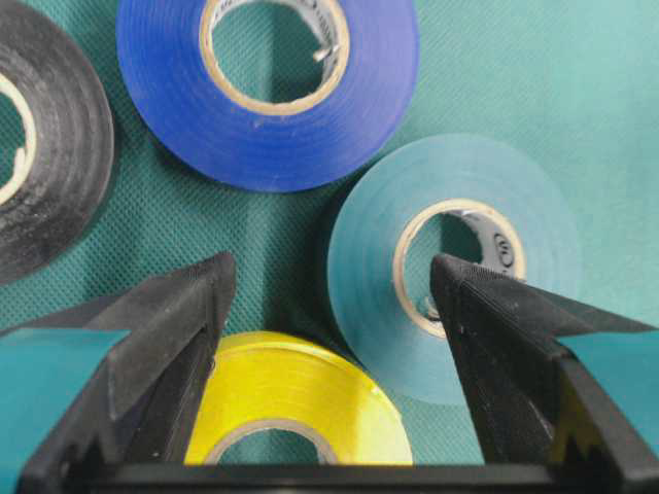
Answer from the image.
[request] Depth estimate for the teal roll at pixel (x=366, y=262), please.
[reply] 16.8 cm
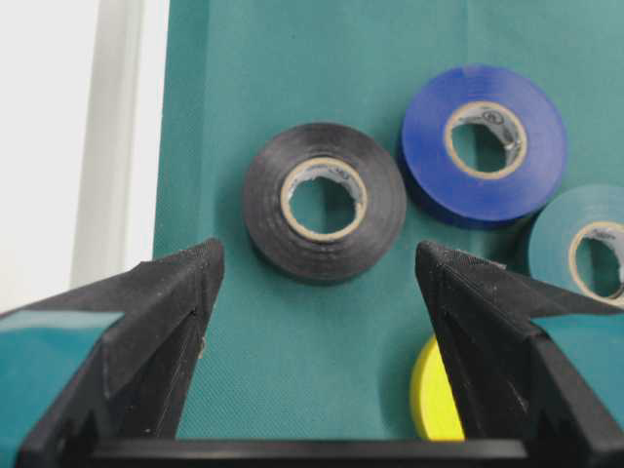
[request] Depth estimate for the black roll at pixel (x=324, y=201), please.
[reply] 28.3 cm
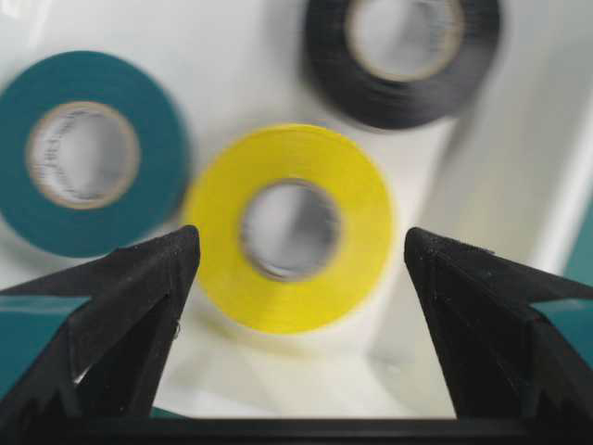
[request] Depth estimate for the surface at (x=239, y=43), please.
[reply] 21.7 cm
